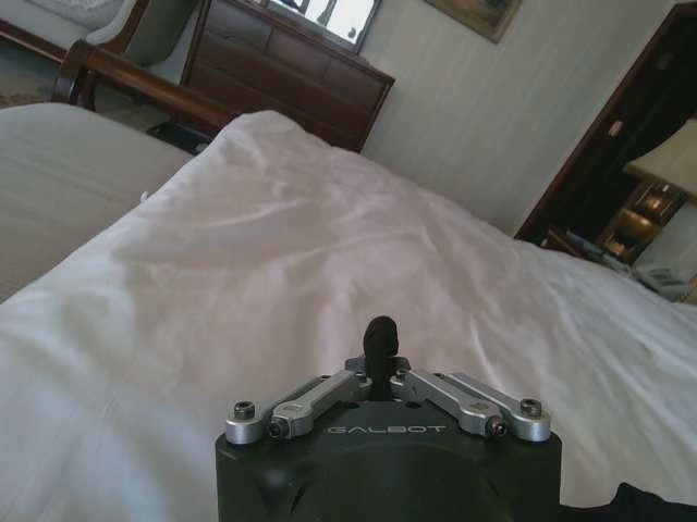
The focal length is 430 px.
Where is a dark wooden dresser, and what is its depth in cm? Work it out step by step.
Pixel: (253, 60)
Opposite edges: (194, 37), (378, 112)
Span in pixels = sqrt((378 - 194)^2 + (112 - 37)^2) = 199 px
True span: about 111.8 cm
Depth = focal length * true span / span in pixels = 430 * 111.8 / 199 = 241.6 cm
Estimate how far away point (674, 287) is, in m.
1.917
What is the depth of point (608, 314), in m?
1.123
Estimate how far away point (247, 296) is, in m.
0.419
